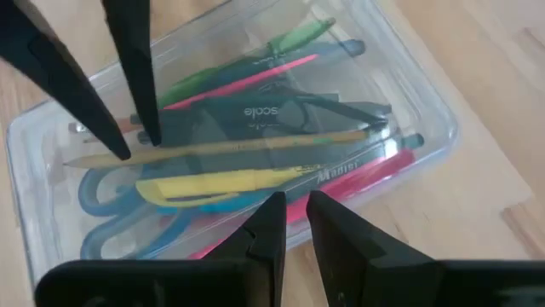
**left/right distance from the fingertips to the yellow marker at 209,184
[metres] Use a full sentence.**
Measured left/right from the fingertips, the yellow marker at 209,184 sits 0.048 meters to the left.

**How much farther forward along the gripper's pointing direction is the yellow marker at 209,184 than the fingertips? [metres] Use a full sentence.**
The axial distance from the jaws to the yellow marker at 209,184 is 0.047 meters.

